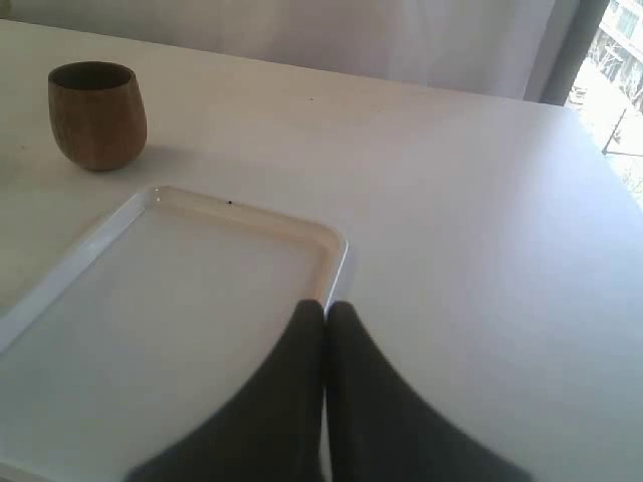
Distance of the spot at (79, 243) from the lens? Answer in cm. roughly 34.9 cm
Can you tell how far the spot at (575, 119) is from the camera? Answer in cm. roughly 66.2 cm
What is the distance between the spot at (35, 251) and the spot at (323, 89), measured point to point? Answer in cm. roughly 41.8 cm
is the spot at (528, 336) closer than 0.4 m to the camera yes
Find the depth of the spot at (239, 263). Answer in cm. roughly 36.4 cm
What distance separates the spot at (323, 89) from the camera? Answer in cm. roughly 66.1 cm
